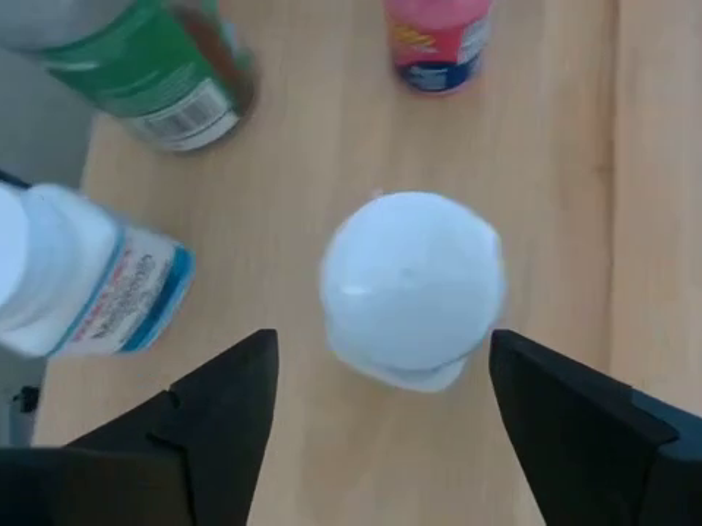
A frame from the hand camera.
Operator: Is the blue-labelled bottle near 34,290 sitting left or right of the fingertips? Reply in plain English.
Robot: To reach the blue-labelled bottle near 34,290, the hand has to go left.
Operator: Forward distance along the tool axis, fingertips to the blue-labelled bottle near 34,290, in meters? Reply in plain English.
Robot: Only counting the approach direction, the blue-labelled bottle near 34,290 is forward of the fingertip plane by 0.017 m.
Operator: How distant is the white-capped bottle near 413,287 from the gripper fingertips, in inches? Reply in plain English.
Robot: Distance from the claw tips to the white-capped bottle near 413,287 is estimated at 0.9 in.
